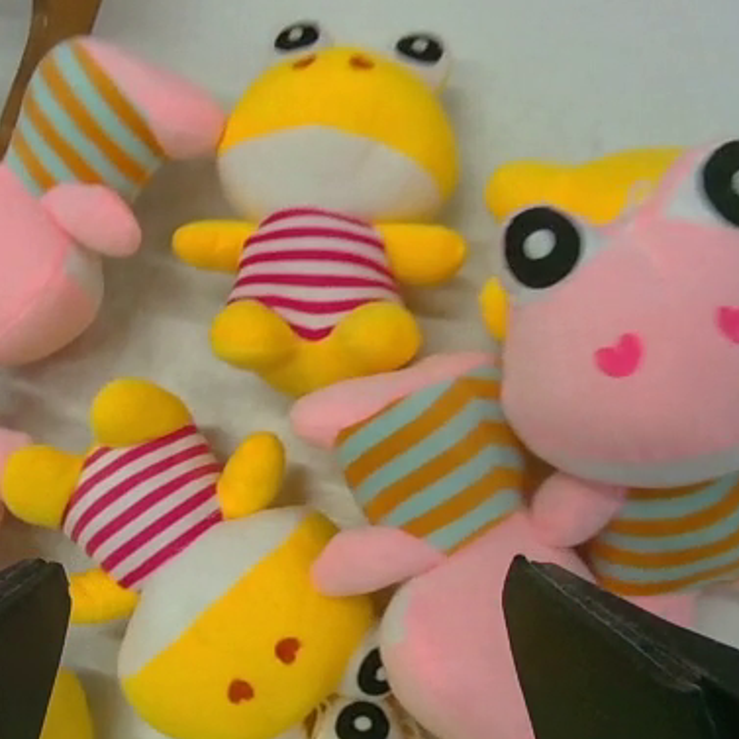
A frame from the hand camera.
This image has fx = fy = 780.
### Is the heart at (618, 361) most distant from the left or right edge of the photo?
A) left B) right
A

### Taking horizontal pixel position as a number rising toward the right, does the heart score lower than the pink toy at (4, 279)?
A) yes B) no
B

### Does `assert z(the heart) <= z(the pink toy)` pass, with z the distance along the camera's optical axis?
A) yes B) no
A

